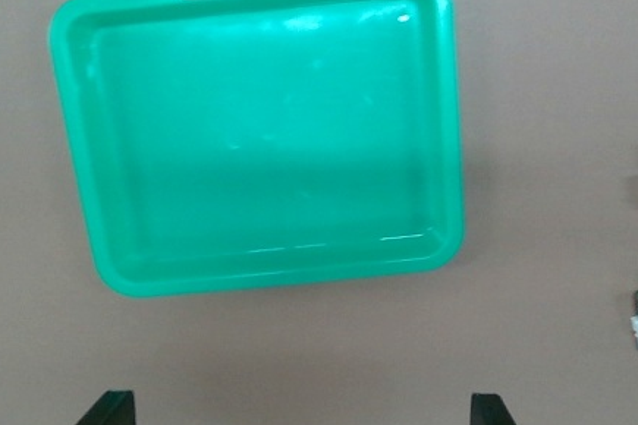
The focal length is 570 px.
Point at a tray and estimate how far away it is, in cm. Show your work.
Position in the image: (263, 125)
Edge pixels: (70, 148), (456, 114)
Size in the image = √((456 - 70)² + (148 - 114)²) = 387 px
Real size ≈ 33.0 cm
Distance from the camera = focal length · real size / size in the image = 570 · 33.0 / 387 = 48.6 cm
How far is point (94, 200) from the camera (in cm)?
49.4
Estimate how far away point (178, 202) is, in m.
0.525
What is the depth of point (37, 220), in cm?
52.6
